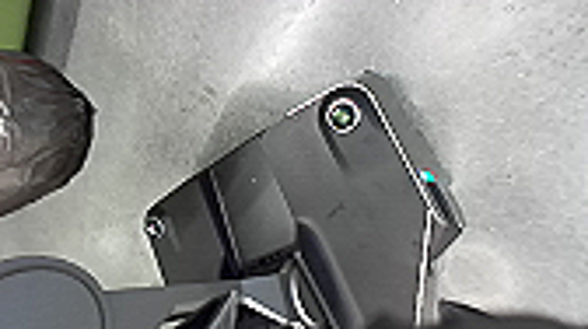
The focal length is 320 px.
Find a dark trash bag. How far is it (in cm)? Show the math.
Location: (47, 110)
Edge pixels: (47, 64), (47, 190)
Size in the image = 190 - 64 = 126 px
True size ≈ 20.9 cm
Distance from the camera = focal length · true size / size in the image = 320 · 20.9 / 126 = 53.1 cm
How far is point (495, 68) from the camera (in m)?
0.657
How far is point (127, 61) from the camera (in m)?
1.122
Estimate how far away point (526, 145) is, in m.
0.655
